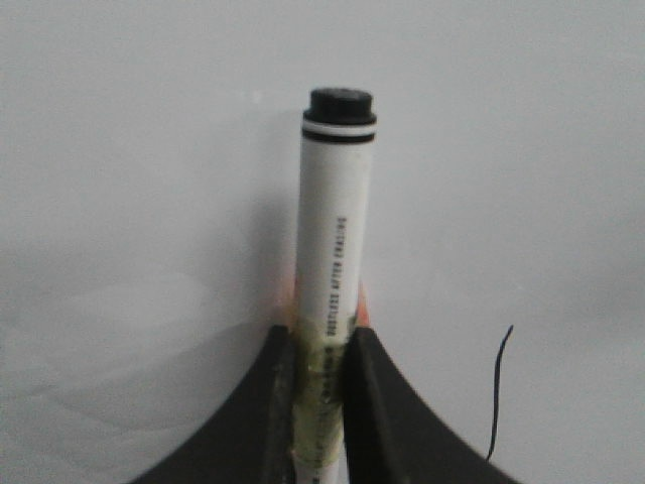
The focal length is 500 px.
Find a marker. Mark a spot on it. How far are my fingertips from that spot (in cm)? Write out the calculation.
Where the fingertips would meet: pixel (321, 363), depth ≈ 11.6 cm
Marker: pixel (339, 121), depth ≈ 9.1 cm
Ahead = object depth − fingertip depth = 9.1 − 11.6 = -2.5 cm
Right of the fingertips ≈ 0.3 cm
Down from the fingertips ≈ -5.1 cm
Distance = √(ahead² + right² + down²) = √((-2.5)² + 0.3² + (-5.1)²) = 5.7 cm
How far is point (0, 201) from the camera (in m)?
0.10
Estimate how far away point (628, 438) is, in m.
0.24
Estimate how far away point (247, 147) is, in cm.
11.6
